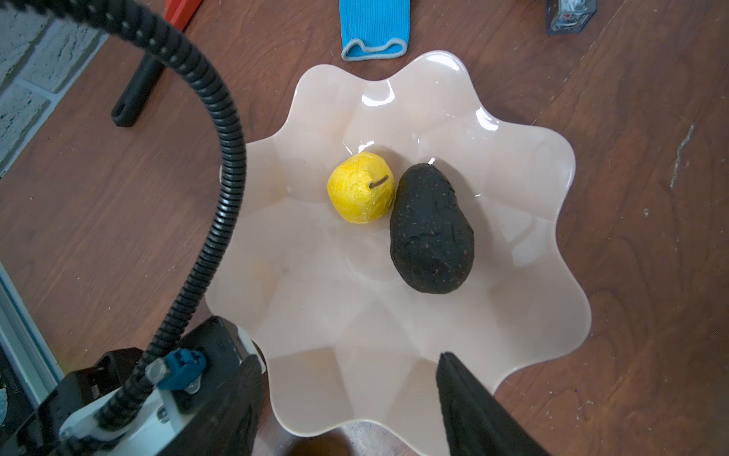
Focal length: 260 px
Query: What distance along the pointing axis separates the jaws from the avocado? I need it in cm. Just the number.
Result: 8.5
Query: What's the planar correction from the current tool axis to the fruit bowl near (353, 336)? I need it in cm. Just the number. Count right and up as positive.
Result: +0.4, -7.9
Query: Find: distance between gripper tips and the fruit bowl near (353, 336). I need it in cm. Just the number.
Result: 11.3
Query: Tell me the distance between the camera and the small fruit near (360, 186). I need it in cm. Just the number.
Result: 19.1
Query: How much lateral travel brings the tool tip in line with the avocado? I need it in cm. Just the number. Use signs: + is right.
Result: +5.5
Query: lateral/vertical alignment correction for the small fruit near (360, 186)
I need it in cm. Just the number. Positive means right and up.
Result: +1.0, +2.4
